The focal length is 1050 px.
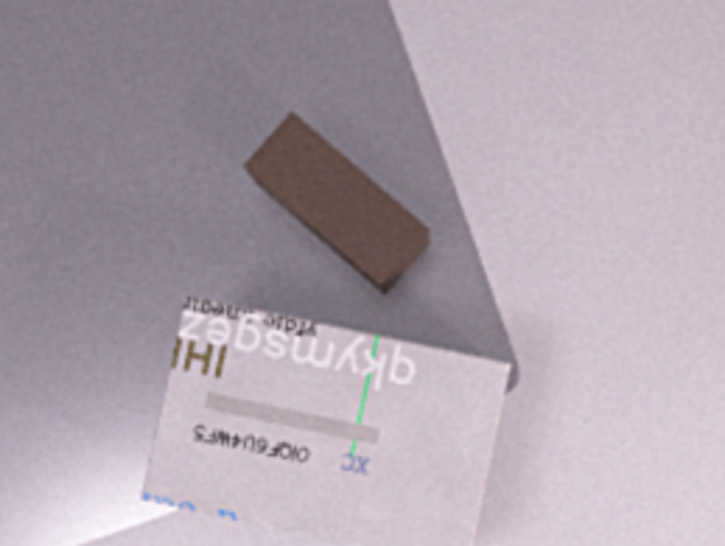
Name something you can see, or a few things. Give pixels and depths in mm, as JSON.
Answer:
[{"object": "box", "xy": [326, 432], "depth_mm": 429}, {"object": "block", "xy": [337, 203], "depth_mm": 478}]

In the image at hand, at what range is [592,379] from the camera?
0.490 m

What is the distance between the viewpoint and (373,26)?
52.6cm

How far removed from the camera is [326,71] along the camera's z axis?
1.721 ft

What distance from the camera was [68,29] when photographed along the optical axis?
538mm

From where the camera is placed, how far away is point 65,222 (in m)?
0.523

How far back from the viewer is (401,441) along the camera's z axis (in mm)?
426

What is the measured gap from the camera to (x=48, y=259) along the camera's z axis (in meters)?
0.521

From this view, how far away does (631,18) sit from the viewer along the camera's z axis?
51.7 cm
